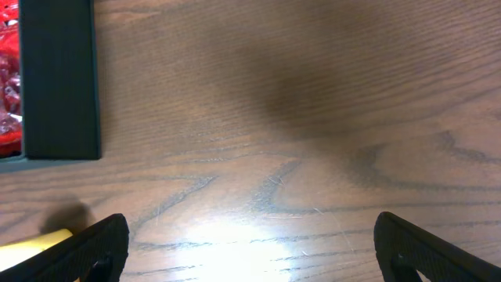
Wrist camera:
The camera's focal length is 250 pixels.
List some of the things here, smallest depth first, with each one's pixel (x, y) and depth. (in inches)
yellow object: [48, 237], 8.6 in
black box: [60, 106], 8.6 in

